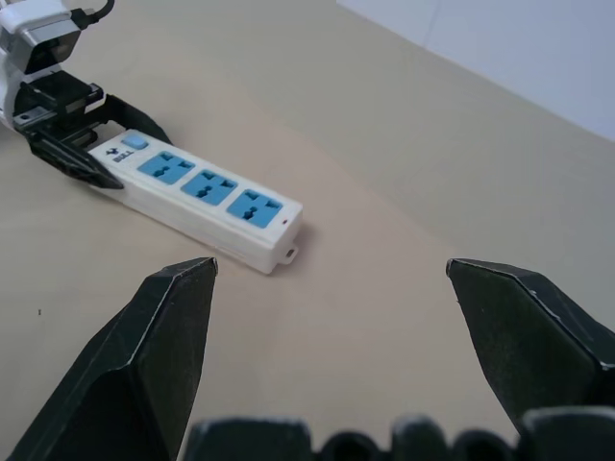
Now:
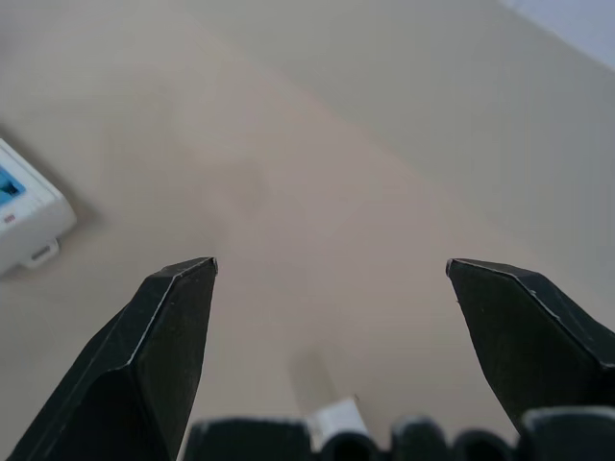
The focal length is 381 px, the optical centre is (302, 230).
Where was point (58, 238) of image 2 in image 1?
hidden
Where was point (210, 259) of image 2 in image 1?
on the gripper
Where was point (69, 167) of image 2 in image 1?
hidden
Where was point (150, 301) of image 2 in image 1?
on the gripper
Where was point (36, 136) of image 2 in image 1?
hidden
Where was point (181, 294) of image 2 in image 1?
on the gripper
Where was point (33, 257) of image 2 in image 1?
hidden
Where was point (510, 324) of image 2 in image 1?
on the gripper
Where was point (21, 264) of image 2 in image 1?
hidden
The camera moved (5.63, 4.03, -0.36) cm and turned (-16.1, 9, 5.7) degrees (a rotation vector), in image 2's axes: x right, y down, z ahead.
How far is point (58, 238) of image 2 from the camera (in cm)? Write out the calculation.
Match in image 1: hidden, so can't triangulate
Depth by eye ≈ 23.9 cm
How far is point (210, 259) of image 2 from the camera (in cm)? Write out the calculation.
Match in image 1: it moves with the camera, so can't triangulate
Depth by eye ≈ 10.2 cm
